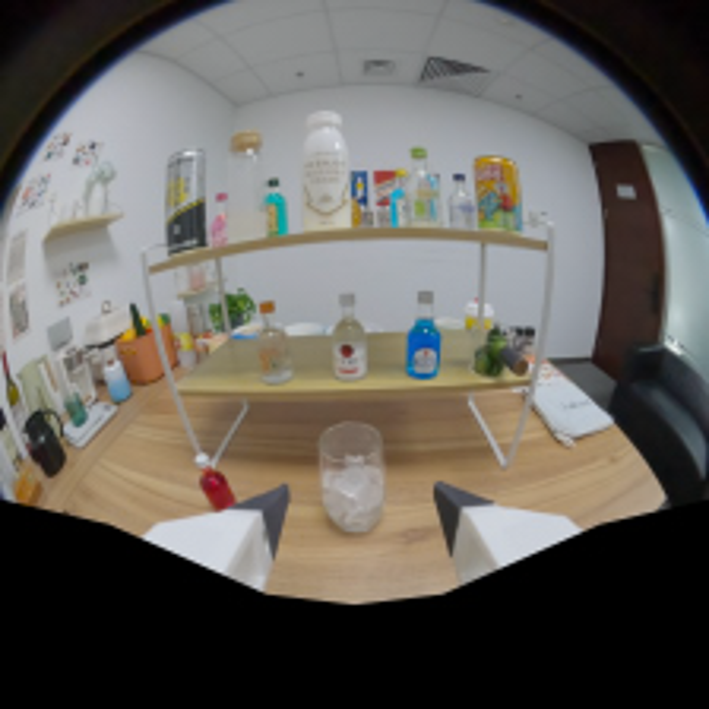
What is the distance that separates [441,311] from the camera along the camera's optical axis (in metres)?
2.098

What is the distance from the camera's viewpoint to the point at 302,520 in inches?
12.05

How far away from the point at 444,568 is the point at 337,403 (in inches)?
15.56

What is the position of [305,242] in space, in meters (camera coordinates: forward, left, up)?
(0.245, 0.047, 0.109)

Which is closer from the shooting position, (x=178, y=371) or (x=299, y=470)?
(x=299, y=470)

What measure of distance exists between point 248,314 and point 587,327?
3.081m

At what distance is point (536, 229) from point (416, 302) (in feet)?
4.236

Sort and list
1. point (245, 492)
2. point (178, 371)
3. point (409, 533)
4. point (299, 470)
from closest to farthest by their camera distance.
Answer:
point (409, 533)
point (245, 492)
point (299, 470)
point (178, 371)

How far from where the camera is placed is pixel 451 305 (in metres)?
2.076

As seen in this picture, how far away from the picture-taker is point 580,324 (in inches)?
81.75

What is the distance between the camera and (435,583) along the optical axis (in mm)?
209

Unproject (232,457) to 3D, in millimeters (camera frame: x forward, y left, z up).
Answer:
(420, 209, -173)

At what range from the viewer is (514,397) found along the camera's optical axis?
541 millimetres

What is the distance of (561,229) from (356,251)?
1907mm

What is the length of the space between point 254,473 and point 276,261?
1.891 meters

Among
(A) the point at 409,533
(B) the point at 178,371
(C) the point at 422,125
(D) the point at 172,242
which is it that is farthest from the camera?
(C) the point at 422,125

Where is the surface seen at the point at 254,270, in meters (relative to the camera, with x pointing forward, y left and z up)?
(2.006, 0.785, 0.676)

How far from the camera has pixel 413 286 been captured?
79.98 inches

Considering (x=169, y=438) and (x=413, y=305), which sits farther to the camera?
(x=413, y=305)

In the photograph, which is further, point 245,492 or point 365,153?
point 365,153

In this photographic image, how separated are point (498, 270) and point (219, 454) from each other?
224.6 centimetres

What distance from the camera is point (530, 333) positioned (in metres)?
0.726

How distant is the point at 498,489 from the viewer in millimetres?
324
